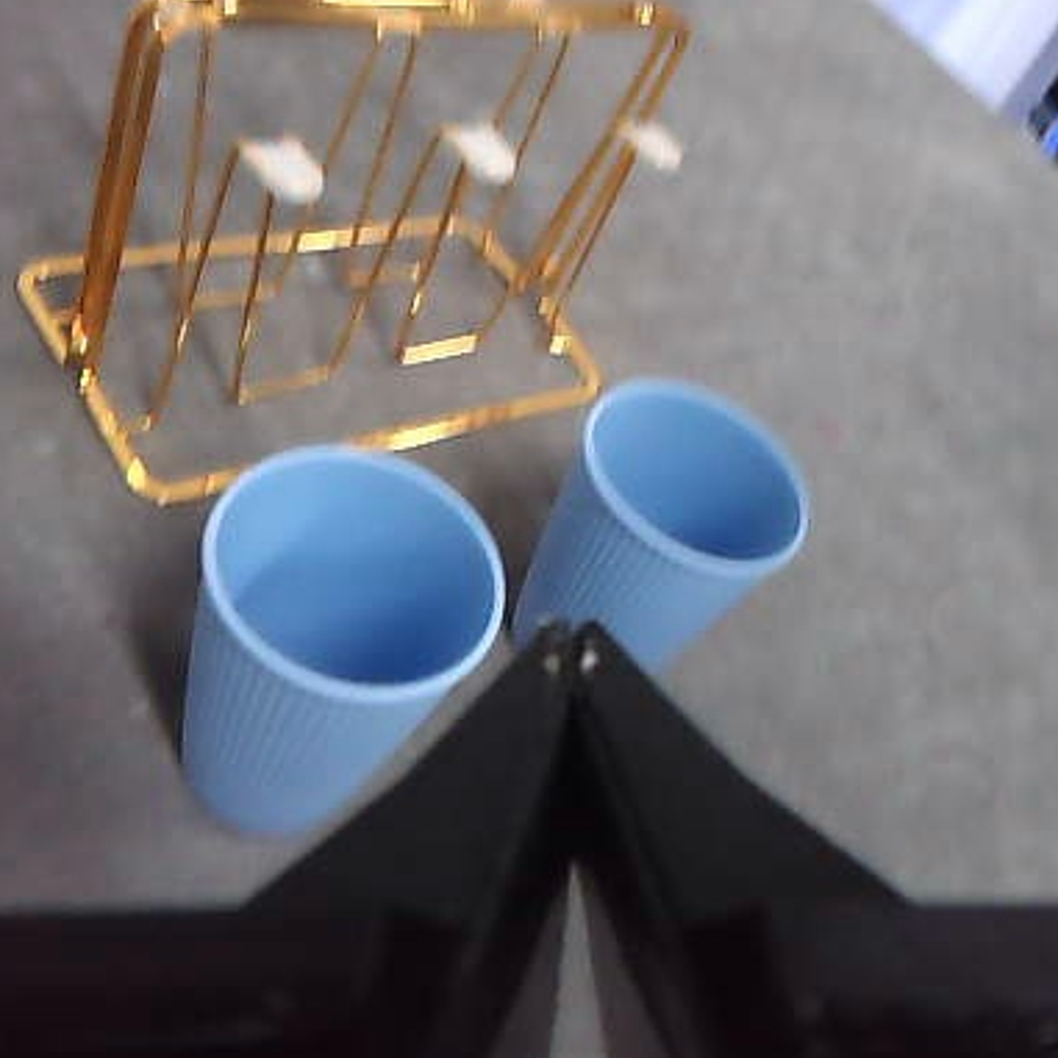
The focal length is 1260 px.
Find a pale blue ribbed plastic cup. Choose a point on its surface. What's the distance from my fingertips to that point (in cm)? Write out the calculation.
Where the fingertips would meet: pixel (569, 664), depth ~ 13.3 cm
Pale blue ribbed plastic cup: pixel (356, 587), depth ~ 40.0 cm
Ahead = object depth - fingertip depth = 40.0 - 13.3 = 26.7 cm
Right of the fingertips ~ -6.8 cm
Down from the fingertips ~ 3.0 cm
Distance = sqrt(ahead**2 + right**2 + down**2) = sqrt(26.7**2 + (-6.8)**2 + 3.0**2) = 27.7 cm
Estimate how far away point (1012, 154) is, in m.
1.022
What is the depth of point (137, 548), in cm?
45.5
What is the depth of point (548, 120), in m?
0.769
